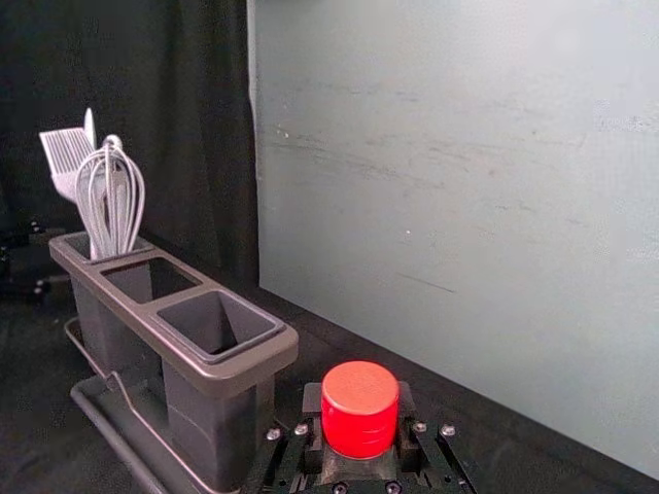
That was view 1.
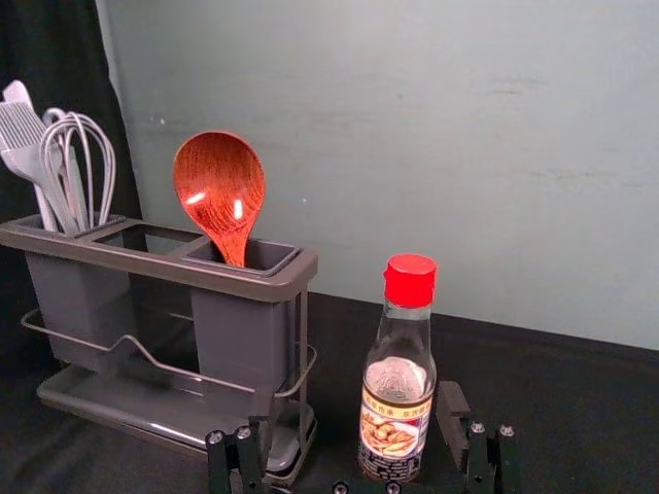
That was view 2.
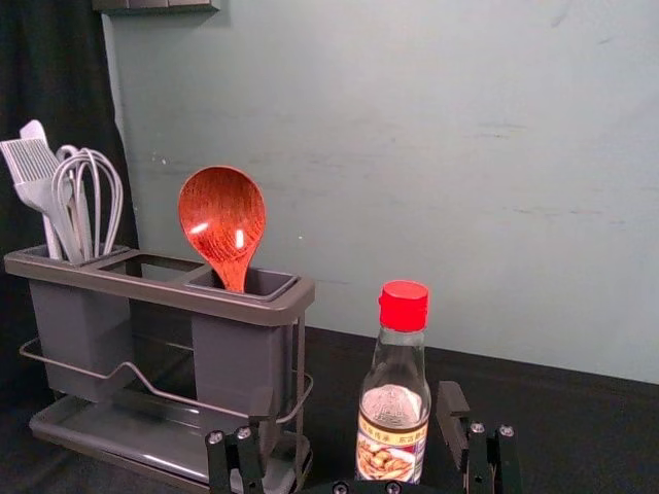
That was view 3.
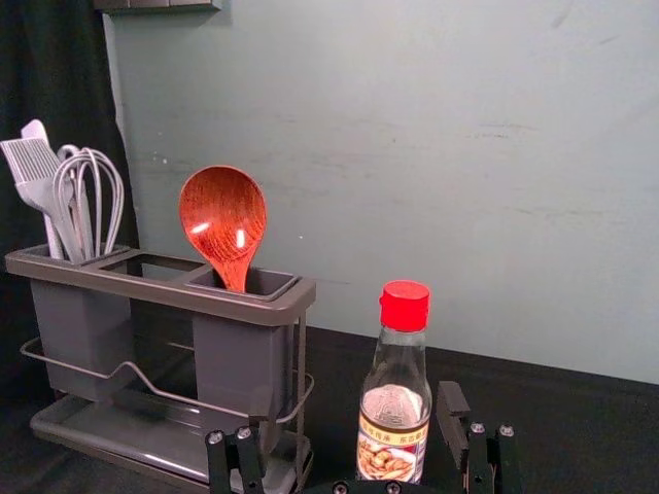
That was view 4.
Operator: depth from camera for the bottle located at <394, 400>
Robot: Looks like 24.8 cm.
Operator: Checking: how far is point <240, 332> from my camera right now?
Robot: The depth is 25.6 cm.
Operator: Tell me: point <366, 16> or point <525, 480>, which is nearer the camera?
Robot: Pretty sure it's point <525, 480>.
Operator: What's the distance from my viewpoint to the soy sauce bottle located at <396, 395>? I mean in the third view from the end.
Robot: About 24.4 cm from the camera.
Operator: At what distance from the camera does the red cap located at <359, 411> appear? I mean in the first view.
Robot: Roughly 12.0 cm.
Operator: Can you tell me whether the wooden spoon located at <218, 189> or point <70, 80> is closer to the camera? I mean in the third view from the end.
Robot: The wooden spoon located at <218, 189> is the nearer one.
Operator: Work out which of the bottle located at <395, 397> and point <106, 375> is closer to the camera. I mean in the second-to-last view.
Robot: It's the bottle located at <395, 397>.
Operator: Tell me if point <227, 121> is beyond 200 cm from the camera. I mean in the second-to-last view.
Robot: no
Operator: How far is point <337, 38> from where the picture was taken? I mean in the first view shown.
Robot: The camera is 75.4 cm from point <337, 38>.
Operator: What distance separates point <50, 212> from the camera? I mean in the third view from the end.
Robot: Close to 30.6 cm.
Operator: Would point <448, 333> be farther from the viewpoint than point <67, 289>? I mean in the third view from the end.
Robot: yes
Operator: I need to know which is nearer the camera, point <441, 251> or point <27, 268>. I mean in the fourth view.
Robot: Point <27, 268> is nearer.
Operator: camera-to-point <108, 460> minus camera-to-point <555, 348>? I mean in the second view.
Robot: I'd say -14.8 cm.
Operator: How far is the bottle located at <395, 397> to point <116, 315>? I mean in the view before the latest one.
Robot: Straight line: 23.0 cm.
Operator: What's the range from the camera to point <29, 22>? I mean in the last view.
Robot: The depth is 74.0 cm.
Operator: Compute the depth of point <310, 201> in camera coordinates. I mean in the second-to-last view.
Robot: I'd estimate 82.9 cm.
